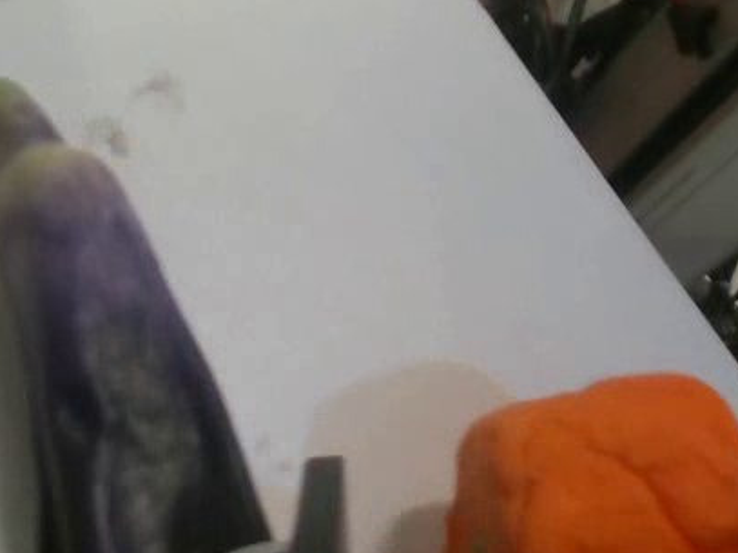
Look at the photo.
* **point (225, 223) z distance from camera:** 249 millimeters
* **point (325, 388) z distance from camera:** 238 millimeters
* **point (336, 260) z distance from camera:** 255 millimeters
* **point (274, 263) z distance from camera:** 249 millimeters
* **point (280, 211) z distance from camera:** 257 millimeters
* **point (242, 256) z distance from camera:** 246 millimeters
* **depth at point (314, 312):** 247 millimeters
